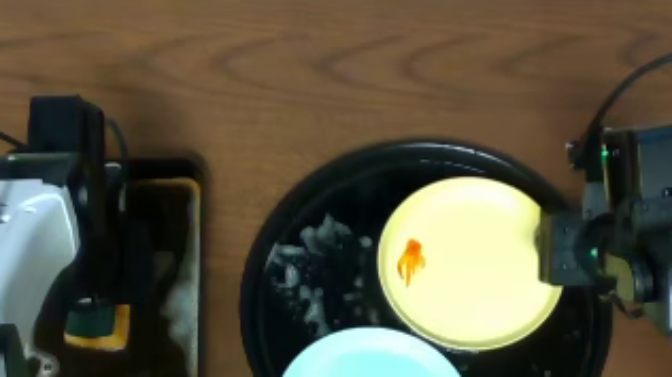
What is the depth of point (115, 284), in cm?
84.0
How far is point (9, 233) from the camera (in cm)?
59.3
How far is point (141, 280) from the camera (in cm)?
84.1
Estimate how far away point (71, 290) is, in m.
0.839
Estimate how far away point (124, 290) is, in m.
0.839
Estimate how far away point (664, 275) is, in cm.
64.0
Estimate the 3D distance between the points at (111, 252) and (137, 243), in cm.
5.4
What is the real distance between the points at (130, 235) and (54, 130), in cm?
13.6
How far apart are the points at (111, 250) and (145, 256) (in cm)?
5.3
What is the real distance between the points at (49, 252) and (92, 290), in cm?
20.6
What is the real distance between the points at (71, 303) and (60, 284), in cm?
1.9
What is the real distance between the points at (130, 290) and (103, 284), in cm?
2.6
